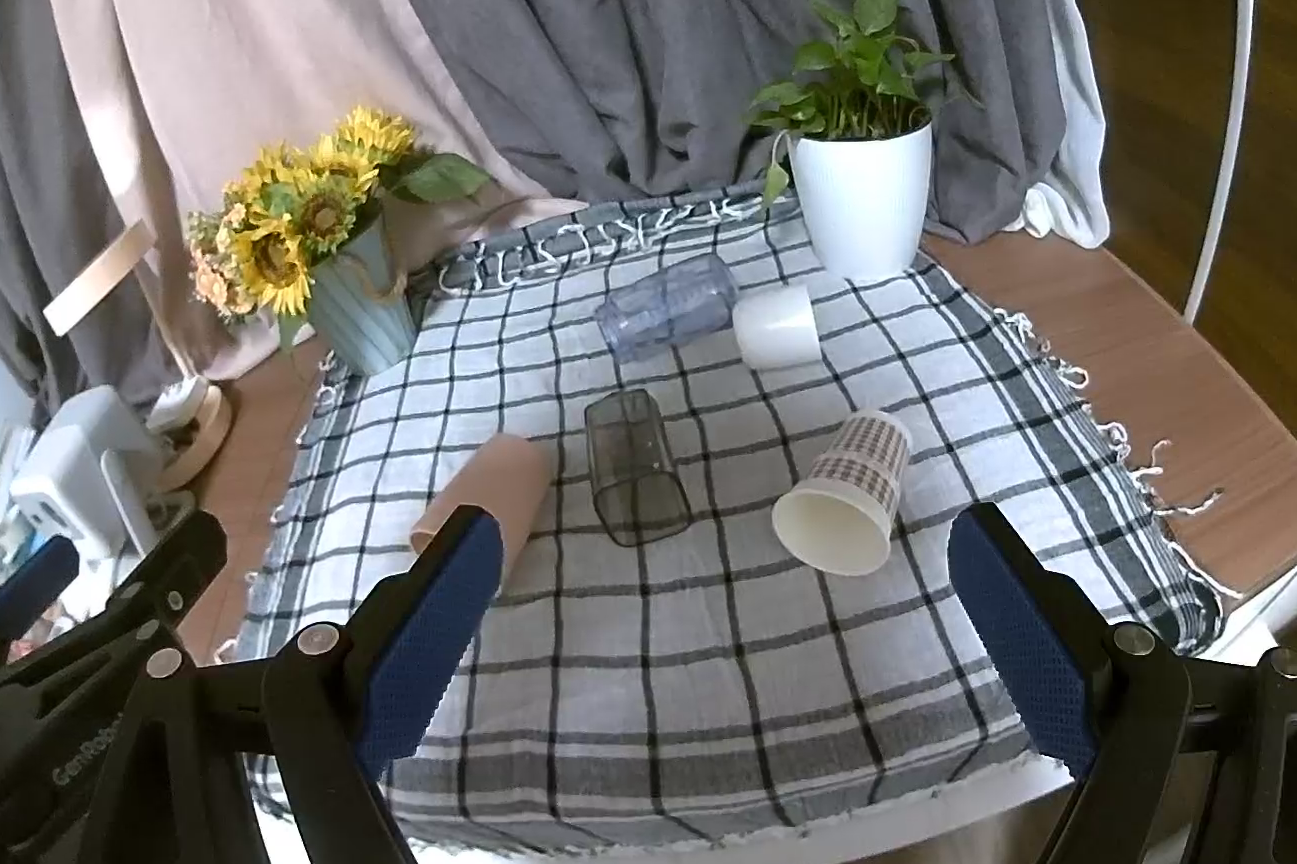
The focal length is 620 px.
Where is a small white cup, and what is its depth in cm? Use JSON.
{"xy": [778, 330], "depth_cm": 48.7}
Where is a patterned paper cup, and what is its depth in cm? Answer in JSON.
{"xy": [846, 495], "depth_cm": 33.0}
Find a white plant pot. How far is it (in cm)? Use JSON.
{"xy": [861, 200], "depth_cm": 54.0}
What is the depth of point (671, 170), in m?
0.726
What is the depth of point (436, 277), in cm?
71.4
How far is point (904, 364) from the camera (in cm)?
50.1
